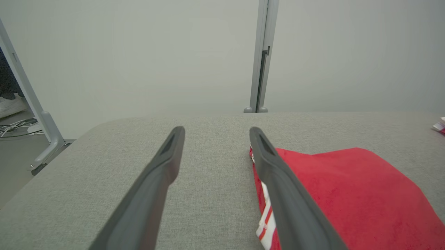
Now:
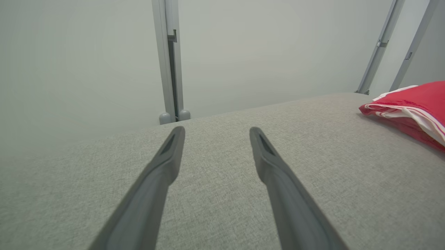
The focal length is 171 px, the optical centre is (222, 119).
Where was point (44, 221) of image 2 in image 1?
[213, 140]
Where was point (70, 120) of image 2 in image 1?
[189, 102]
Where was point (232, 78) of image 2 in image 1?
[308, 85]
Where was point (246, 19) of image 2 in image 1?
[330, 38]
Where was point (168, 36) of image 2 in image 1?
[263, 50]
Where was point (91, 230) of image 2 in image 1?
[235, 147]
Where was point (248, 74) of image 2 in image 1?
[324, 83]
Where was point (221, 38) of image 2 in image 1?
[305, 52]
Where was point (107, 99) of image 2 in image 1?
[213, 92]
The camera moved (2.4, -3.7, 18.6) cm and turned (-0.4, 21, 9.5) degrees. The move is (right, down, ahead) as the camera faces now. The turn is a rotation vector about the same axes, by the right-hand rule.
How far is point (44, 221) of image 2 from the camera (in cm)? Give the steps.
Same point in image 1: (213, 140)
Lens distortion: too large to triangulate
Depth by eye ~ 14.2 cm
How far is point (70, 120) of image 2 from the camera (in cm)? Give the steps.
Same point in image 1: (189, 102)
Lens distortion: too large to triangulate
Depth by eye ~ 50.3 cm
